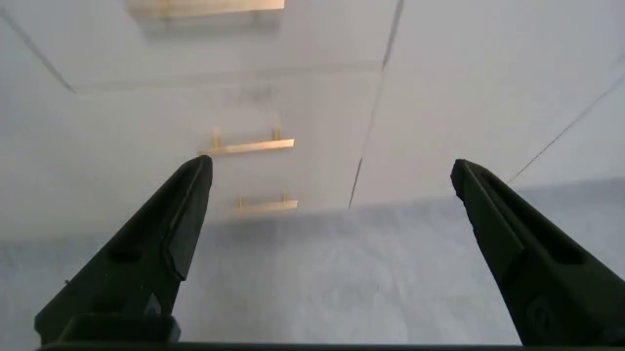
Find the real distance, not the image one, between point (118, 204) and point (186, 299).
Approximately 30.4 centimetres.

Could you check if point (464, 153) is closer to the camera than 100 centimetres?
Yes.

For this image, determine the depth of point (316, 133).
Approximately 54.7 centimetres.

